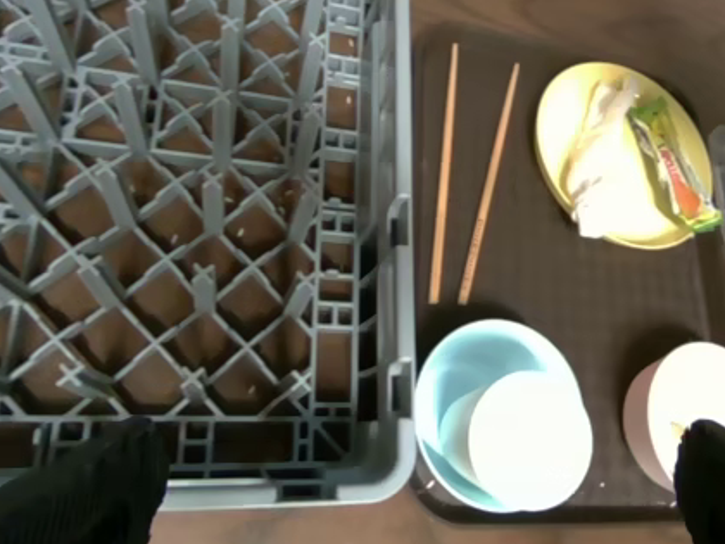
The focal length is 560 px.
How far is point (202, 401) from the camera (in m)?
0.338
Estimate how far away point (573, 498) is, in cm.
40.5
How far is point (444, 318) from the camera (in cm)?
41.7
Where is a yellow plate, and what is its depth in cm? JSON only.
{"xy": [644, 232], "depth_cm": 49.8}
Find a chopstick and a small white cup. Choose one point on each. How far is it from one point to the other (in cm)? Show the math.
Chopstick: at (506, 111), depth ≈ 49.4 cm
Small white cup: at (515, 425), depth ≈ 31.7 cm
Gap across the image ≈ 22.4 cm
Depth gap = 49.4 − 31.7 = 17.7 cm
Distance = √(gap across the image² + depth gap²) = √(22.4² + 17.7²) = 28.5 cm
